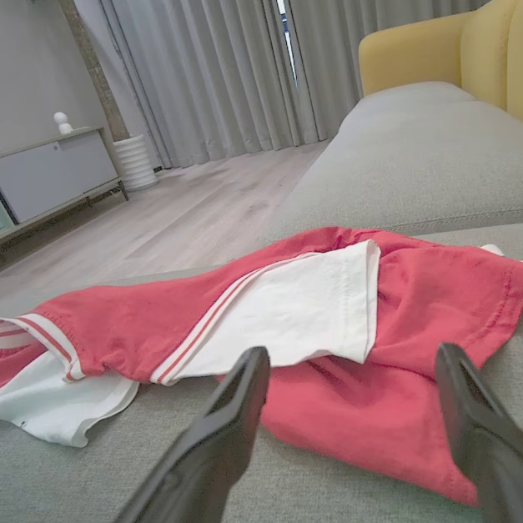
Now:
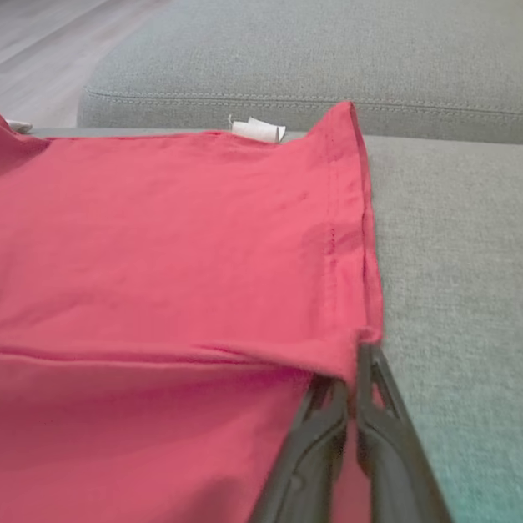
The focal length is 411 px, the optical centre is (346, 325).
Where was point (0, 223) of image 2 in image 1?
hidden
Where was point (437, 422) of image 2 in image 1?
out of view
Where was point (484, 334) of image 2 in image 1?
out of view
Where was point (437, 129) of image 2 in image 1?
[514, 224]
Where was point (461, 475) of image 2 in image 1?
out of view
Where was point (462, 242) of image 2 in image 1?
out of view
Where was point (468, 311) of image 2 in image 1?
out of view
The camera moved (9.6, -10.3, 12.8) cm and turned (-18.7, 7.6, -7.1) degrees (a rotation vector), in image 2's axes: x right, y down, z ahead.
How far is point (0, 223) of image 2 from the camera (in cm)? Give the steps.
Same point in image 1: hidden, so can't triangulate
Depth by eye ~ 18.0 cm
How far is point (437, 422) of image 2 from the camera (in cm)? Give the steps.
Same point in image 1: out of view, so can't triangulate
Depth by eye ~ 12.7 cm
